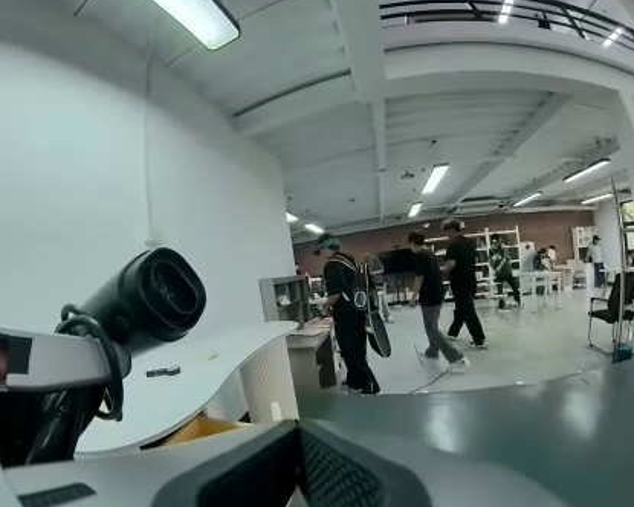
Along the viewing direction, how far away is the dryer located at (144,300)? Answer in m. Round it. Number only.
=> 0.1
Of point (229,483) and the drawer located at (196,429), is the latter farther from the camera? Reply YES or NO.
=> YES
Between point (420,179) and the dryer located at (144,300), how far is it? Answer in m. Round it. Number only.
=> 4.6
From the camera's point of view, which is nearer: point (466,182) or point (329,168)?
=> point (329,168)
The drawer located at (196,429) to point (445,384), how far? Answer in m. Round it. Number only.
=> 2.4
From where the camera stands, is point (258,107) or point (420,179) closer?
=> point (258,107)
